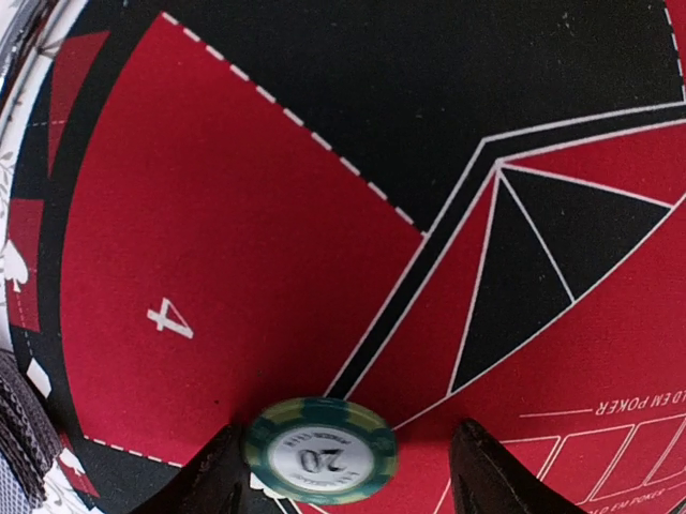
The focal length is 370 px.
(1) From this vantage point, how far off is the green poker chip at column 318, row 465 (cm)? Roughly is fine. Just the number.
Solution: 8
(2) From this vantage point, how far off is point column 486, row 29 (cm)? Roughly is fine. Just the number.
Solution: 6
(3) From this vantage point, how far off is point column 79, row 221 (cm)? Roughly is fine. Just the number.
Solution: 8
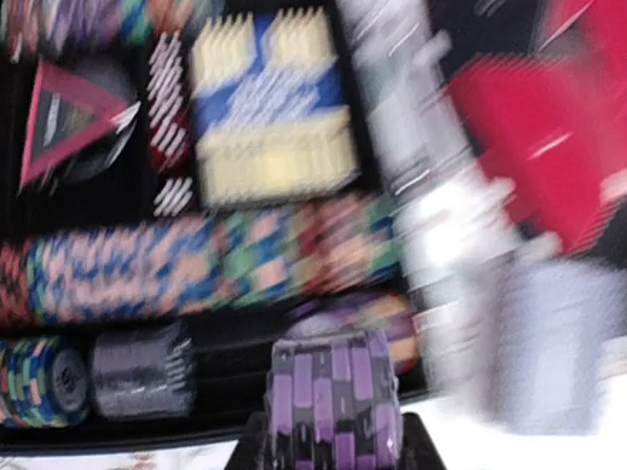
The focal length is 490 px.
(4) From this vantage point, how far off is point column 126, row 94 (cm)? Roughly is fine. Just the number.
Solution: 23
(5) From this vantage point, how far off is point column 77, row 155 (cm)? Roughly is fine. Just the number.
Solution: 22
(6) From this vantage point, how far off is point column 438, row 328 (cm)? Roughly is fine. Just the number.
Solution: 24
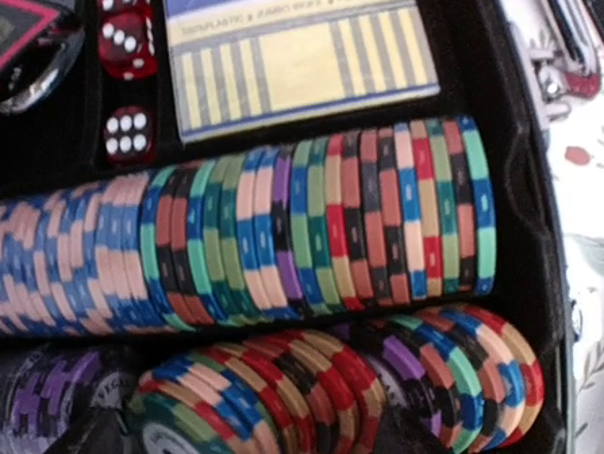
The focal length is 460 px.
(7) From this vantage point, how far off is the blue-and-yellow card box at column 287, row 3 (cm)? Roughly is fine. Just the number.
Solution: 11
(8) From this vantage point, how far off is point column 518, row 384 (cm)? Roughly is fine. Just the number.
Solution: 9
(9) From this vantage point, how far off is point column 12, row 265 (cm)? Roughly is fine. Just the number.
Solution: 9
